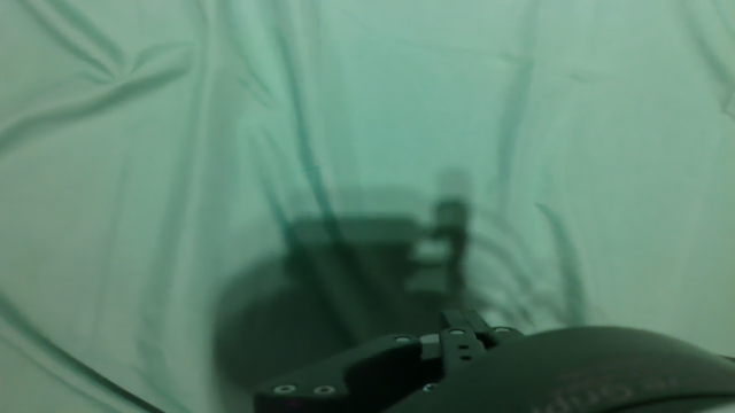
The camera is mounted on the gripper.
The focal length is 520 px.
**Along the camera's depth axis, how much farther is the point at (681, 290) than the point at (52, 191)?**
About 6.8 cm.

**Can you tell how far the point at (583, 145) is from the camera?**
About 42.6 cm.

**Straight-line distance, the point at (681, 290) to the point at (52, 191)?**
About 51.9 cm.

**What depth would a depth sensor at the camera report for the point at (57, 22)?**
About 36.9 cm.

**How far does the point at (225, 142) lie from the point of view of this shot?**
About 39.4 cm.

